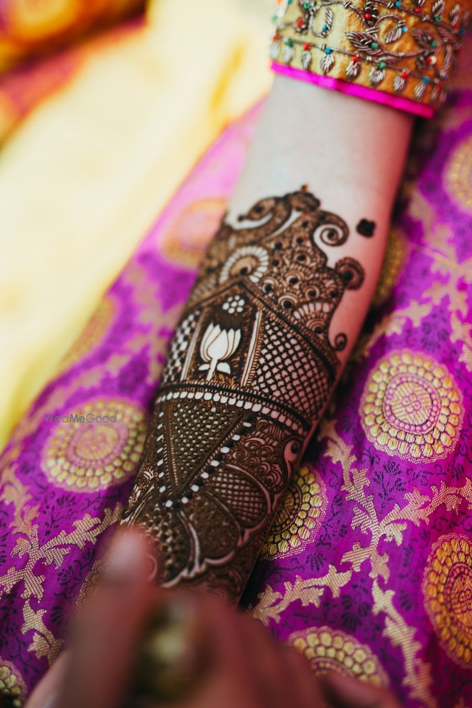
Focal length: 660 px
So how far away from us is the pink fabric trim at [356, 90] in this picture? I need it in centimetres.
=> The pink fabric trim at [356, 90] sits about 34.6 cm away.
